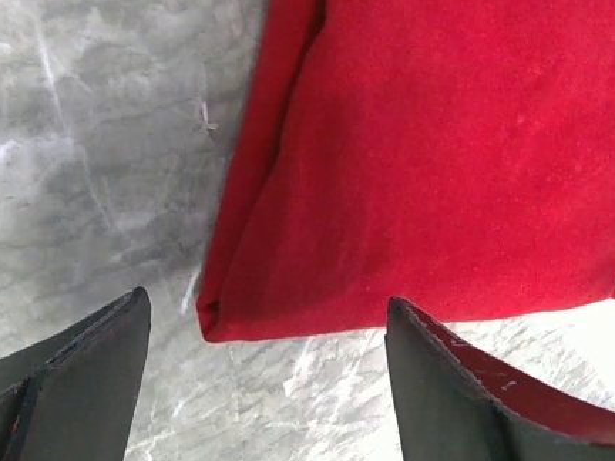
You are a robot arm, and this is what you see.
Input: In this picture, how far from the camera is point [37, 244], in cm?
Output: About 14.0 centimeters.
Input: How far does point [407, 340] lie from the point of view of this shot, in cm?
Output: About 12.4 centimeters.
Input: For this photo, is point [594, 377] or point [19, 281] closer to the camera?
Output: Point [19, 281].
